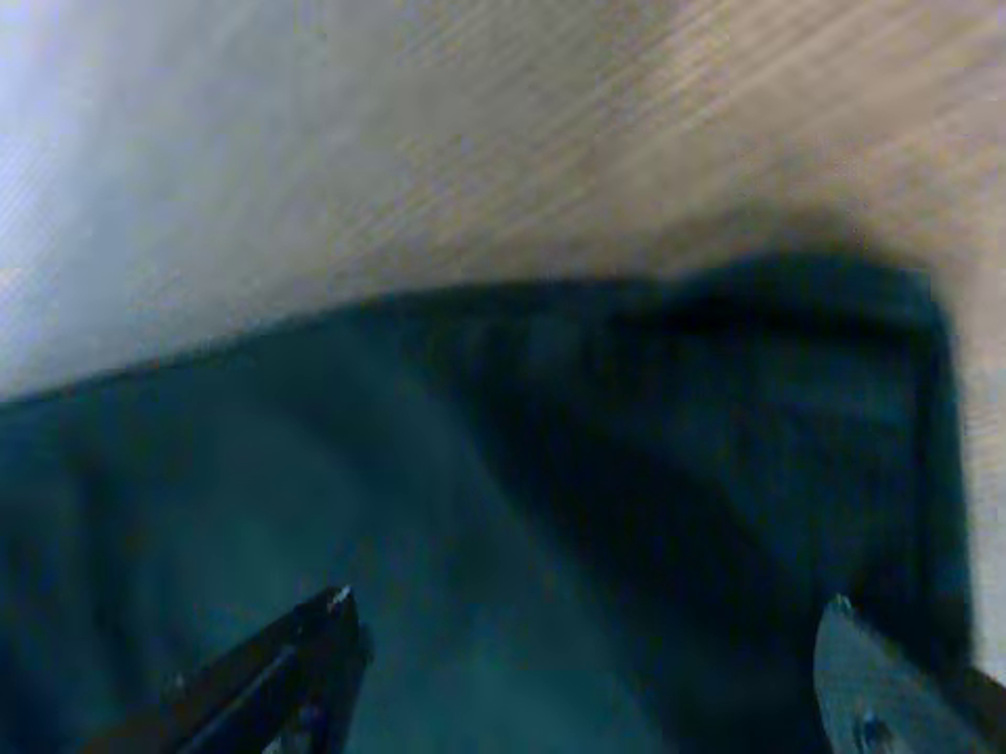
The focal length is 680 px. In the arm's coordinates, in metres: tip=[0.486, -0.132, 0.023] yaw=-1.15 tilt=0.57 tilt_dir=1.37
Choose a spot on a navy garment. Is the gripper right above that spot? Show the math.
Navy garment: pixel (598, 470)
Spot straight below the gripper: (654, 566)
Gap right in the picture: about -0.011 m
Gap up in the picture: about 0.015 m
Picture right, in the arm's axes = (cos(yaw), sin(yaw)) = (cos(-1.15), sin(-1.15)) = (0.408, -0.913)
Picture up, in the arm's axes = (-sin(yaw), cos(yaw)) = (0.913, 0.408)
Move = gap right * picture right + gap up * picture up = -0.011 * (0.408, -0.913) + 0.015 * (0.913, 0.408) = (0.009, 0.016) m
Target = tip + move = (0.486, -0.132) + (0.009, 0.016) = (0.495, -0.116) m
Distance to move = sqrt(0.009^2 + 0.016^2) = 0.018 m
Lined up (within 0.02 m)? 0.018 < 0.02, so yes
